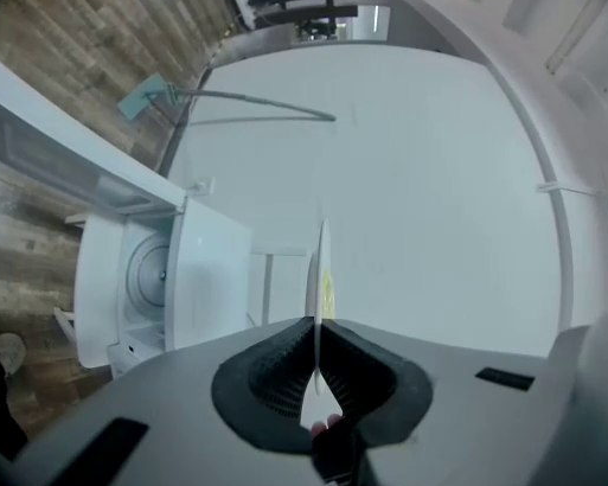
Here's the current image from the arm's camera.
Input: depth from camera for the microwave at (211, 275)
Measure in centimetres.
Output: 37.8 cm.
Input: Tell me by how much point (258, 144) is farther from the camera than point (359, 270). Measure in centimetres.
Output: 12.6 cm.
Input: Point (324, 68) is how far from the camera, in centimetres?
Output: 69.1 cm.
